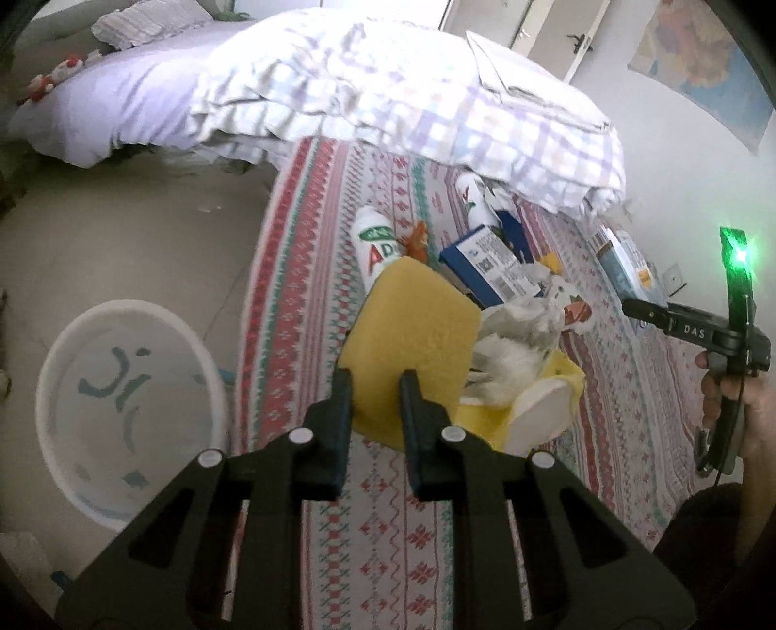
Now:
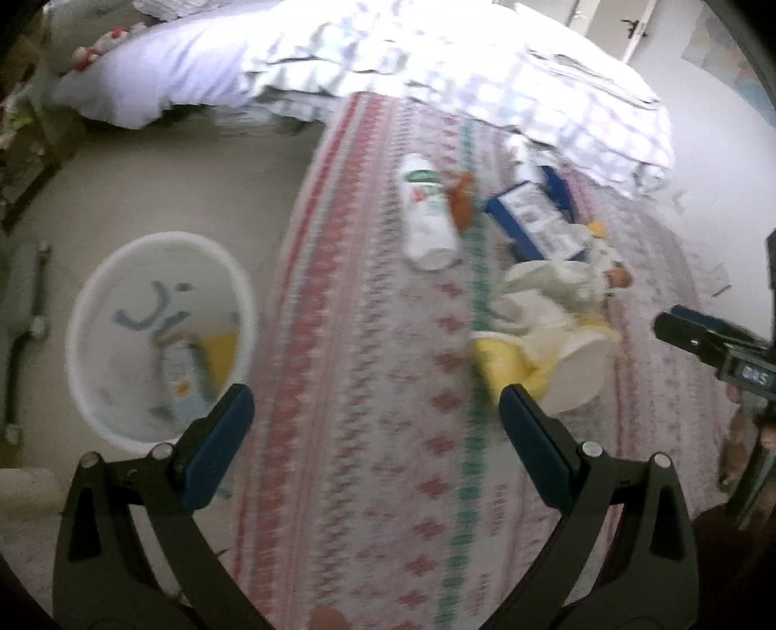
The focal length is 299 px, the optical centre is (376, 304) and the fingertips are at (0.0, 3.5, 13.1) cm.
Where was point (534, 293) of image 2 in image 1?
[494, 337]
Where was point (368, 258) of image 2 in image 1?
[329, 323]
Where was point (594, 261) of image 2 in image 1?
[551, 296]
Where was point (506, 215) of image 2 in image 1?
[462, 265]
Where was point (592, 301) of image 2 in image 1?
[552, 332]
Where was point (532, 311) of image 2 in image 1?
[493, 356]
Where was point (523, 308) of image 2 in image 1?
[484, 355]
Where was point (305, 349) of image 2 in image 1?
[278, 424]
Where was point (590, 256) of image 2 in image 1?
[548, 294]
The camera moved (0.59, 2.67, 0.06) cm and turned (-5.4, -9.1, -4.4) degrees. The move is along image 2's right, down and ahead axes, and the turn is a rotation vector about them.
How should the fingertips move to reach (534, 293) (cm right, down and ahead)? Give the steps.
Match in image 1: (494, 337)
Lens distortion: too large to triangulate
Depth by eye ≈ 18.7 cm
Right of the camera ≈ 11.0 cm
Down from the camera ≈ -0.8 cm
Offset = (right, down, depth) - fingertips = (11.0, -0.8, 18.7) - (0.0, 3.5, 13.1) = (11.0, -4.3, 5.6) cm
If I closed now, would that point be between the fingertips? no
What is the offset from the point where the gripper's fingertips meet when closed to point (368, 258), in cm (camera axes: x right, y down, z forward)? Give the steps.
Match in image 1: (329, 323)
Lens distortion: small
With the camera's turn undone = (329, 323) rotated by (5.4, 9.1, 4.4) degrees = (377, 293)
Disparity in y = 293 - 258 = 35 px
Pixels from centre = 293 - 304 = -11 px
Depth = (focal length * move down - pixels from centre * move ahead) / disparity = (299 * 2.67 - (-11) * 0.06) / 35 = (798.33 - (-0.66)) / 35 = 798.99 / 35 = 22.8 cm
Right of the camera = (x - centre x) * depth / focal length = (368 - 376) * 22.8 / 299 = -0.6 cm
Down from the camera = (y - centre y) * depth / focal length = (258 - 304) * 22.8 / 299 = -3.5 cm
Offset = (right, down, depth) - fingertips = (-0.6, -3.5, 22.8) - (0.0, 3.5, 13.1) = (-0.6, -7.0, 9.7) cm
If I closed now, would that point be between the fingertips? no
